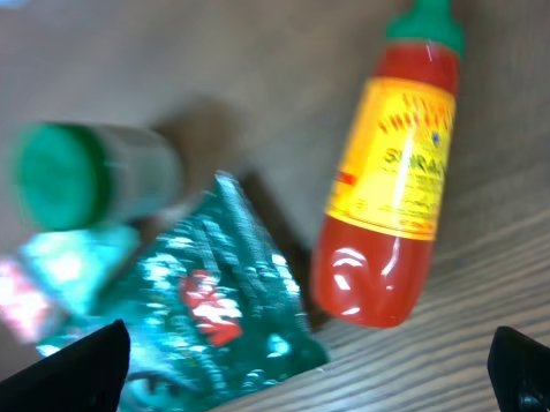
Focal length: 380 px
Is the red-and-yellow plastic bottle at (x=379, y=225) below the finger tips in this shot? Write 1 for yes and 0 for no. 0.
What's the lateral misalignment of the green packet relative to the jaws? 76 mm left.
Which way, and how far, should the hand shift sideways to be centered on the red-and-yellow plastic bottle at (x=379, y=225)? 35 mm right.
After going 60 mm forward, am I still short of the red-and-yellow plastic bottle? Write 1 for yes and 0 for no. 1
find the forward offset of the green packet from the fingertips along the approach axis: About 147 mm.
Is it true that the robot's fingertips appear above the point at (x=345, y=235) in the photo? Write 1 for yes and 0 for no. 0.
